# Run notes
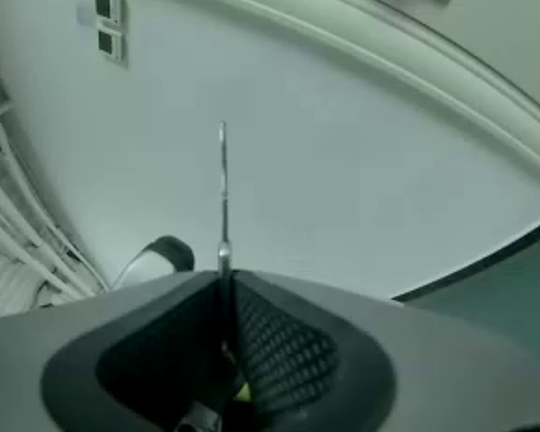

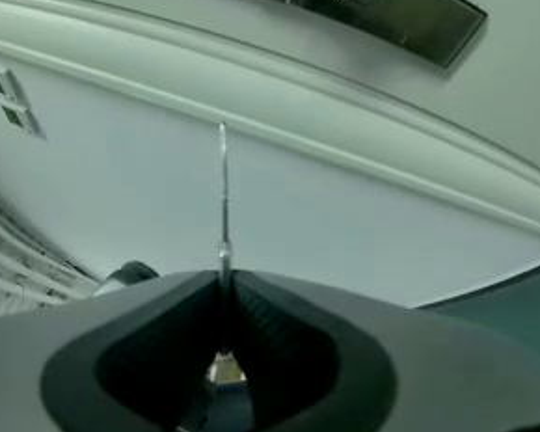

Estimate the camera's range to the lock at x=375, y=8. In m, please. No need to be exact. 0.20 m
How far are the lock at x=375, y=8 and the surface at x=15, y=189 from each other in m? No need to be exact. 1.49 m
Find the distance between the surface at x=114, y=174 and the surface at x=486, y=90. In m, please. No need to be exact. 0.70 m
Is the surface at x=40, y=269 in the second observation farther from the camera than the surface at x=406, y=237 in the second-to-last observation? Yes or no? yes
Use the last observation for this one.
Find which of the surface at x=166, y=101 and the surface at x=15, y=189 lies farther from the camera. the surface at x=15, y=189
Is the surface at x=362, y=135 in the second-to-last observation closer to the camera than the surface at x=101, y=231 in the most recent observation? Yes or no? yes
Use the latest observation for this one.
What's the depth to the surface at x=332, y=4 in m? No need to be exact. 0.20 m
